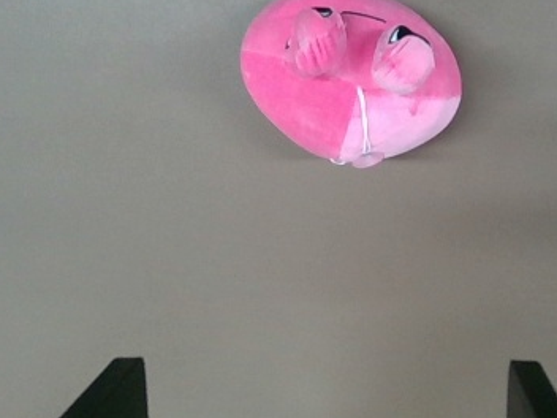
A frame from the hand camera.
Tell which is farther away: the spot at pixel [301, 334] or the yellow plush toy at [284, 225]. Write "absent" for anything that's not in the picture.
absent
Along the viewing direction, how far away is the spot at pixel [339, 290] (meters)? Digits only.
0.654
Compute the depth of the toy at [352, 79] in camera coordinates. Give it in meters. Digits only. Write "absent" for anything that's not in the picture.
0.450
